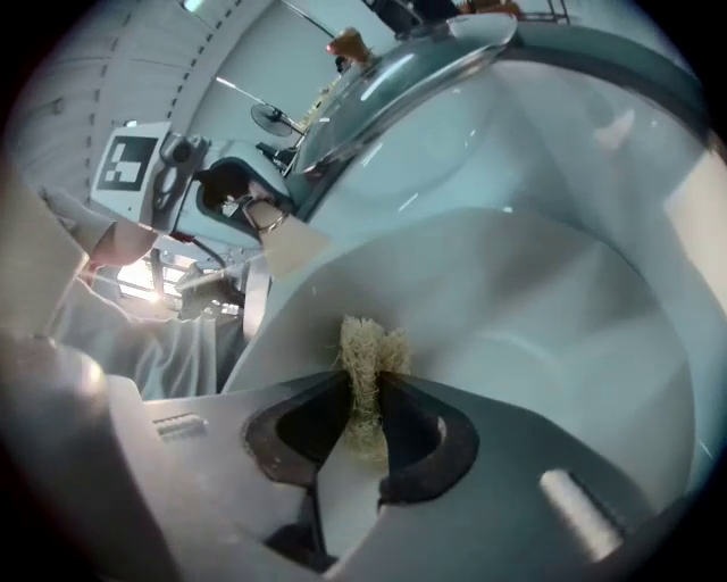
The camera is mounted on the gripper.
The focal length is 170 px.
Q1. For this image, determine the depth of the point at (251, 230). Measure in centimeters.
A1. The point at (251, 230) sits about 13.9 cm away.

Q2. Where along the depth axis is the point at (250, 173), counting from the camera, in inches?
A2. The camera is 5.2 in from the point at (250, 173).

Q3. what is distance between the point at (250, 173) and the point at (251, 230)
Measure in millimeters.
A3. Roughly 61 mm.

